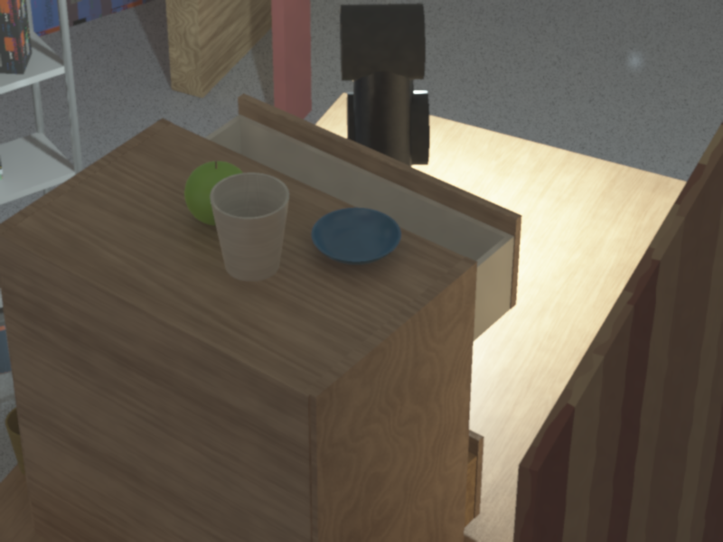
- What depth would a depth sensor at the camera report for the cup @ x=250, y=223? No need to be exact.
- about 2.2 m
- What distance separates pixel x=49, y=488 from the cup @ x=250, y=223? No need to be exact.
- about 0.6 m
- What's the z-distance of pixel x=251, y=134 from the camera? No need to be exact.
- about 2.6 m
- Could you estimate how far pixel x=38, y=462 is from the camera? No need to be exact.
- about 2.5 m
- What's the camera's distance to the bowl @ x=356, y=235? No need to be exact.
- about 2.3 m
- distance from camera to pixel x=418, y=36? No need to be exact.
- about 2.7 m
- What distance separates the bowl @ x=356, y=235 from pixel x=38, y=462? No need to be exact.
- about 0.5 m
